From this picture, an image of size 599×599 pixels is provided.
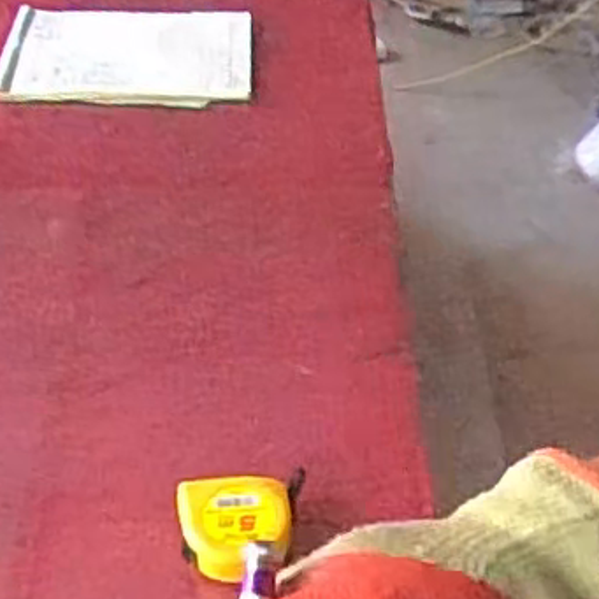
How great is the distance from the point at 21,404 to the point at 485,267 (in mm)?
1473

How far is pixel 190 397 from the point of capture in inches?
30.58

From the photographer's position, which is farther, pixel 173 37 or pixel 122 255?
pixel 173 37

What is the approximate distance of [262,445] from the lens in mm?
743

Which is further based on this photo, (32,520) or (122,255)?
(122,255)

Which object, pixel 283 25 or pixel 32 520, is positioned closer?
pixel 32 520

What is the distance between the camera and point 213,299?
0.847 metres

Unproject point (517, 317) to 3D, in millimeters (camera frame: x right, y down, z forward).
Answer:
(432, 35, 2000)

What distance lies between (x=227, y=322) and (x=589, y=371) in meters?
1.303

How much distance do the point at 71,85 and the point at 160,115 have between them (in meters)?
0.105

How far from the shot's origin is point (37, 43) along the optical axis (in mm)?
1150

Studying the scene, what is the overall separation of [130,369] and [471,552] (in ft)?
1.585

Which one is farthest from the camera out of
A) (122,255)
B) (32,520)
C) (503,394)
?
(503,394)

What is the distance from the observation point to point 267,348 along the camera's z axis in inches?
32.06

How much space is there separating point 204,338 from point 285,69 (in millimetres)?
470

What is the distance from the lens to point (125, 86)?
42.95 inches

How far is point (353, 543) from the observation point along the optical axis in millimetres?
363

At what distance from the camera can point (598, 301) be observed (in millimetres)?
2064

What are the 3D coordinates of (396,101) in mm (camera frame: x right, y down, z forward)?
(257, -528, 2697)

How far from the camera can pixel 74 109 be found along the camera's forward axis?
1.064 metres

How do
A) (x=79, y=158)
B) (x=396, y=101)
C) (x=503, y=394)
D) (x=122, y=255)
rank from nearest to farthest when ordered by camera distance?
(x=122, y=255), (x=79, y=158), (x=503, y=394), (x=396, y=101)

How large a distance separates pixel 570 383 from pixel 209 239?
1.220 metres

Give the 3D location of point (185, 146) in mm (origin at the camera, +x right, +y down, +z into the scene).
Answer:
(-115, -155, 1036)
